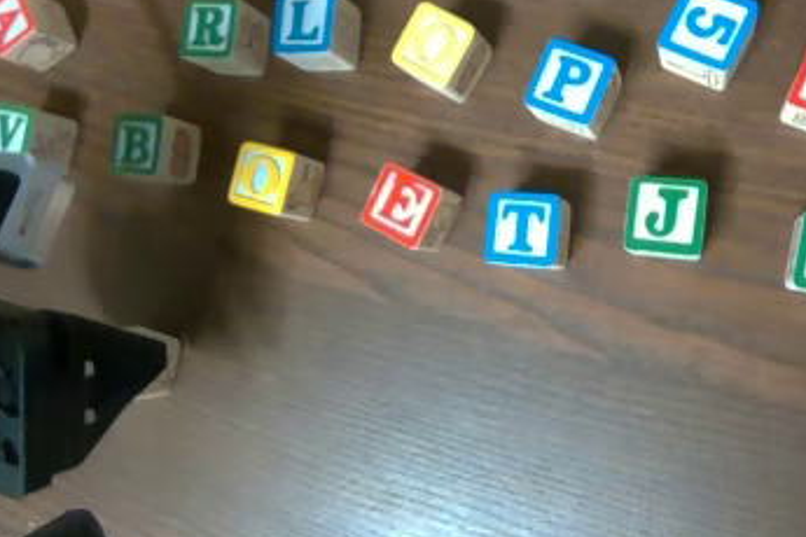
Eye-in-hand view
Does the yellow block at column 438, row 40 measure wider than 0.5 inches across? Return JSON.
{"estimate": true}

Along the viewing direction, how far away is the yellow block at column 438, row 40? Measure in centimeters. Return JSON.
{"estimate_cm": 32.8}

